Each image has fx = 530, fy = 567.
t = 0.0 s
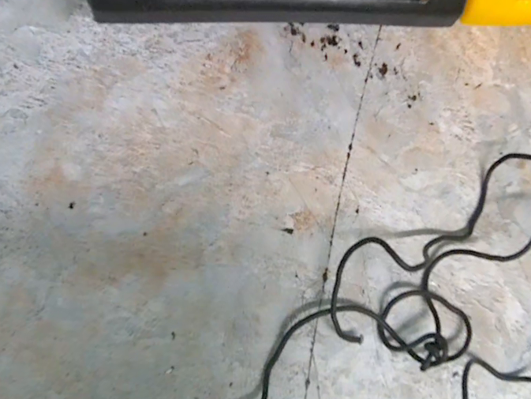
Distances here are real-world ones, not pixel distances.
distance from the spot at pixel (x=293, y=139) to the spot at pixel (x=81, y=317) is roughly 9 centimeters
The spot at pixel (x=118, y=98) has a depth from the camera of 18 centimeters.
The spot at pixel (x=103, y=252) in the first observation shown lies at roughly 17 centimeters from the camera.
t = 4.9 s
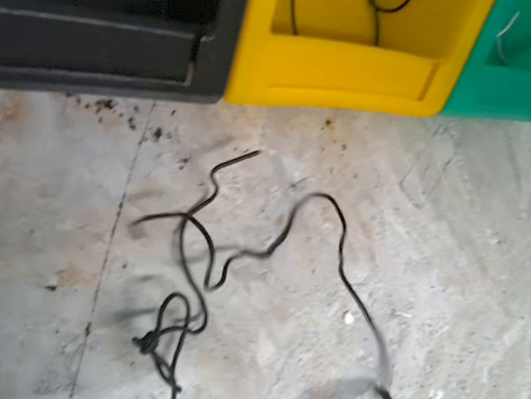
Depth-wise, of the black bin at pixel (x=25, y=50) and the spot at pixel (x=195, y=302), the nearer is the black bin at pixel (x=25, y=50).
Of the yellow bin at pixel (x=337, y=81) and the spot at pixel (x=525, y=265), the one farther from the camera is the spot at pixel (x=525, y=265).
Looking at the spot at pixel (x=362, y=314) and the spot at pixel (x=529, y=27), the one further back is the spot at pixel (x=529, y=27).
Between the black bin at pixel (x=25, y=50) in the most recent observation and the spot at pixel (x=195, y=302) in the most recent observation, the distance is 11 centimeters.
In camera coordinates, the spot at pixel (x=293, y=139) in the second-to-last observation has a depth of 19 centimeters.
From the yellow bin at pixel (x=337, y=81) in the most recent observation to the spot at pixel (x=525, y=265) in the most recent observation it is 18 centimeters.
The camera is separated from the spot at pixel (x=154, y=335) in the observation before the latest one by 17 centimeters.
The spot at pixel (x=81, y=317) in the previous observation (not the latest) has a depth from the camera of 17 centimeters.
